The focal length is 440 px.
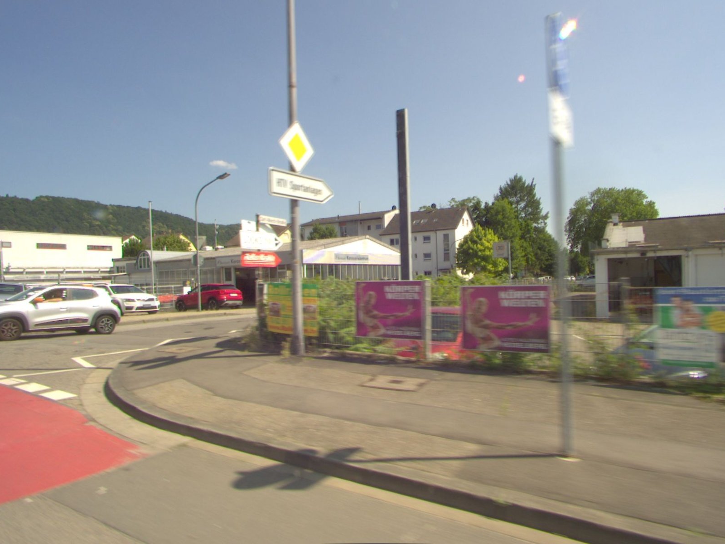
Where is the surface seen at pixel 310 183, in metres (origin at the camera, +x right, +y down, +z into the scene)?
(-0.85, -1.40, 7.41)

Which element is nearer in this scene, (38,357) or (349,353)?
(349,353)

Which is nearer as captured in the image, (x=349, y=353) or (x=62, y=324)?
(x=349, y=353)

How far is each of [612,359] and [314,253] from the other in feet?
112

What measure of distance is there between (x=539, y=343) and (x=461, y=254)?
6055 cm

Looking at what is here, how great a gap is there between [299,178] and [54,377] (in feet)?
15.4

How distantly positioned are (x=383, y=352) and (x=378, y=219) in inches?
2841

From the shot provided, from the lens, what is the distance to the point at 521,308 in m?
5.69

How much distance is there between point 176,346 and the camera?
28.7ft

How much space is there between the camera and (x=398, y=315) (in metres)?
6.64

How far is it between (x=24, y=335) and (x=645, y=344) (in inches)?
597

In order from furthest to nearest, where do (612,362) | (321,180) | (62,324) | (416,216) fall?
(416,216) > (62,324) > (321,180) > (612,362)

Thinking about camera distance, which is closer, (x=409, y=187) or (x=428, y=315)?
(x=428, y=315)

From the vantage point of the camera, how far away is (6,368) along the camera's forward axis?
7581 mm

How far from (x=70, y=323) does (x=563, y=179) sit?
14083 millimetres

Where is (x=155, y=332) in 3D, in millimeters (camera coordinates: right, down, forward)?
(-6191, 1748, 13482)

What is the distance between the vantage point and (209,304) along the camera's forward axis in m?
24.6

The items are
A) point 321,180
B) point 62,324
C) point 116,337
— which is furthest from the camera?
point 62,324

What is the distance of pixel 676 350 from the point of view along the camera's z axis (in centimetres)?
482

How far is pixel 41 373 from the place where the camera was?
7.16 metres

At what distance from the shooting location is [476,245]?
62495mm

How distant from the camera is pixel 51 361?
821 centimetres

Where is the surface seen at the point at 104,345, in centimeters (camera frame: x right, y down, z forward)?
(-598, 164, 1048)
